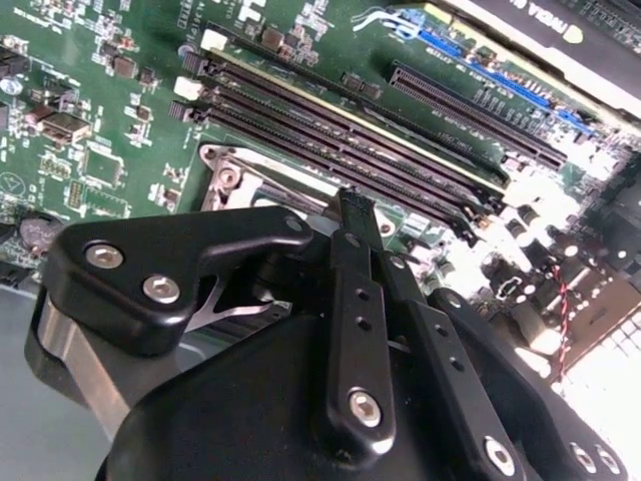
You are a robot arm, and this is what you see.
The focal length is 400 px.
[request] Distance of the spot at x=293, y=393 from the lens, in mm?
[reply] It's about 69 mm away.
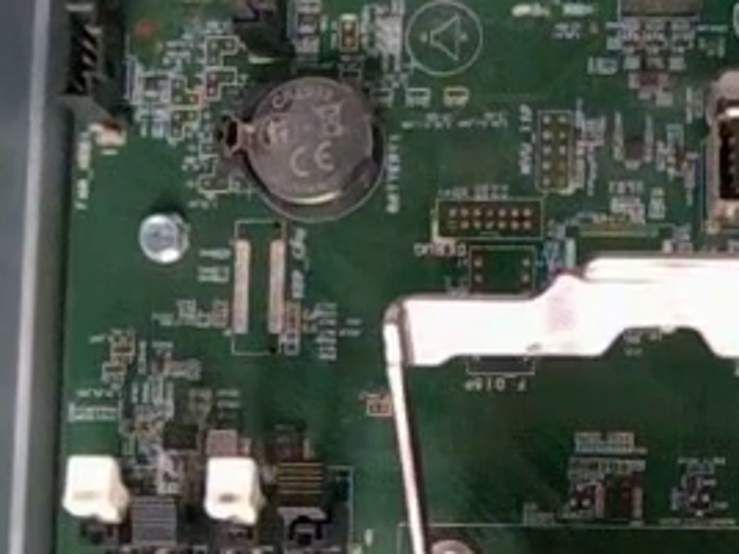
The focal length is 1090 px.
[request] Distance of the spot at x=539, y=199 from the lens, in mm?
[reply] It's about 175 mm away.
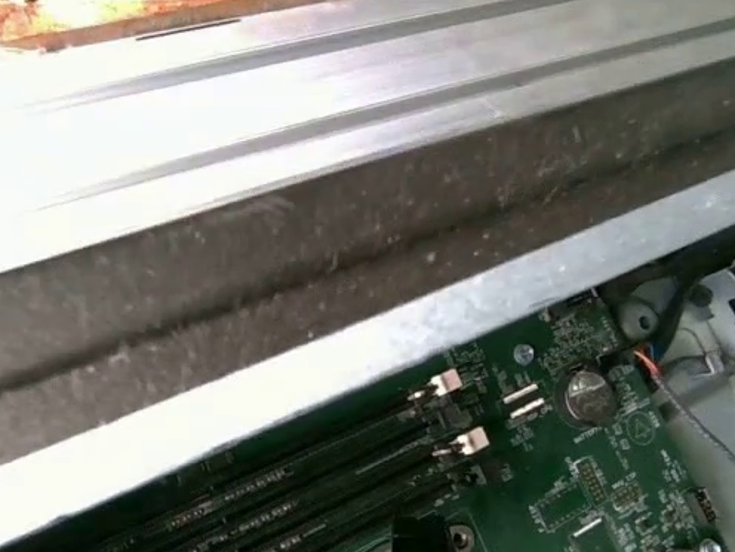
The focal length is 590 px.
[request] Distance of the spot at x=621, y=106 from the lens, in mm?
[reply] It's about 63 mm away.
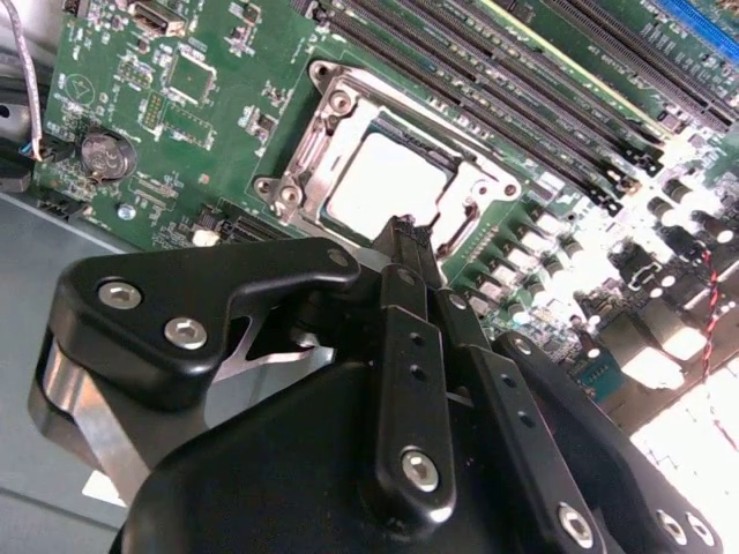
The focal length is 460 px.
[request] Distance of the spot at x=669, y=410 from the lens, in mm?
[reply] It's about 213 mm away.
